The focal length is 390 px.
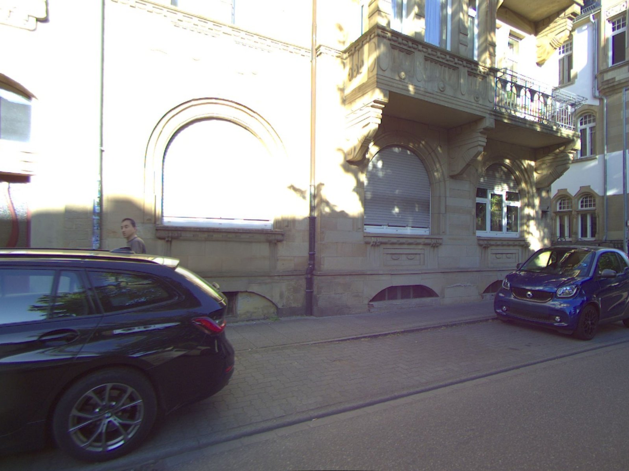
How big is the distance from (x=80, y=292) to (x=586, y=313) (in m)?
7.27

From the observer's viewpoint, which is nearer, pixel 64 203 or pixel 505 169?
pixel 64 203

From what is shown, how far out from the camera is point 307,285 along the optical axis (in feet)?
25.3

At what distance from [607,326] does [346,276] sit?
506 cm

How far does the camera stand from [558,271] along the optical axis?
6.72 m

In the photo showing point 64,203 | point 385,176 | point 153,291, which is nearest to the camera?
point 153,291

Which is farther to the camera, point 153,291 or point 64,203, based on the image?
point 64,203

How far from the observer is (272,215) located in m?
7.84

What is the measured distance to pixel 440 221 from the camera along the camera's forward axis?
369 inches

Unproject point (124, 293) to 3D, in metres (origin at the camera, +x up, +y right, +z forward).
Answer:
(-0.47, -1.60, 3.38)

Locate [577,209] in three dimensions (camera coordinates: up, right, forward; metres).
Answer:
(1.17, 12.10, 17.13)

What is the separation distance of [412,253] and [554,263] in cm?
312

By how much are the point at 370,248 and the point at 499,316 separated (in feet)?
9.45

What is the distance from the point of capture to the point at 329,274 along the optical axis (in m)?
7.82

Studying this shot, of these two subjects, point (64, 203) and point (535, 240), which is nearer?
point (64, 203)

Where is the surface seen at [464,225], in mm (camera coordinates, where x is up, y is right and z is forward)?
(236, 3852, 9743)

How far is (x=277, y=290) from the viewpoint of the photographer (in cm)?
763

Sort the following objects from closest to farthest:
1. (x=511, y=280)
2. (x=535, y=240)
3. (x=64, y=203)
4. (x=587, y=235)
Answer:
(x=64, y=203) < (x=511, y=280) < (x=535, y=240) < (x=587, y=235)

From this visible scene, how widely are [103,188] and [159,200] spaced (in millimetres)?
881

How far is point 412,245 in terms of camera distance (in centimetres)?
894

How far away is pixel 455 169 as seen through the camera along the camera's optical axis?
30.2 feet

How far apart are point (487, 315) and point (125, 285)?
692 centimetres

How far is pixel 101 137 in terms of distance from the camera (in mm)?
6377
